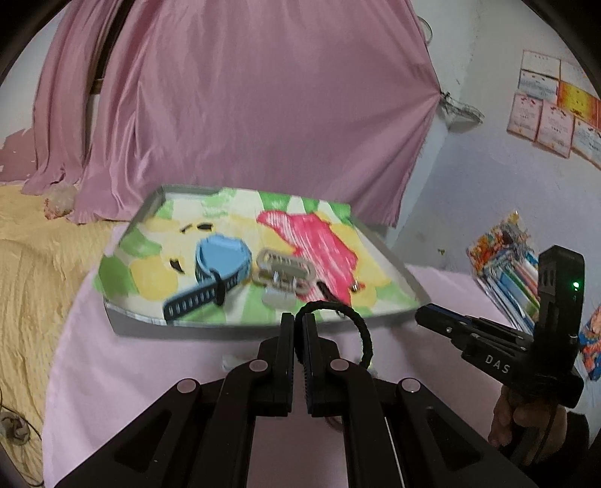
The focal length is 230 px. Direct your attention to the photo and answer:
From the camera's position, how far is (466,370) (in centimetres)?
22.3

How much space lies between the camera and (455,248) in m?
1.050

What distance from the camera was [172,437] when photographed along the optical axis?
0.039 meters

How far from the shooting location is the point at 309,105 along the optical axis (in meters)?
0.810

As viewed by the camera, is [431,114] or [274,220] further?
[431,114]

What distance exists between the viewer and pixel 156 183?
0.670 metres

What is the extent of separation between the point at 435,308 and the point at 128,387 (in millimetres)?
257

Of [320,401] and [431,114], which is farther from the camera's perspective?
[431,114]

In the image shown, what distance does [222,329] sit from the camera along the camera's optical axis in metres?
0.158

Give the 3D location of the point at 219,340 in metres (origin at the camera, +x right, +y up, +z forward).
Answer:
(-0.062, -0.063, 0.172)

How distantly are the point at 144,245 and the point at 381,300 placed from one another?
11.59 inches

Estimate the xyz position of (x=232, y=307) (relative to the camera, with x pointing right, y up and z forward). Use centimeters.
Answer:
(-5.9, -4.2, 20.5)

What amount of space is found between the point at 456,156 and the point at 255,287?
1424 millimetres

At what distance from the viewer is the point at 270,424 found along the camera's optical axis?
132 millimetres

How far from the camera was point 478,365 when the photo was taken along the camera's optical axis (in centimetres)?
10.4

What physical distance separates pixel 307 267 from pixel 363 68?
3.395 ft

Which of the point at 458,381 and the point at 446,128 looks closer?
the point at 458,381
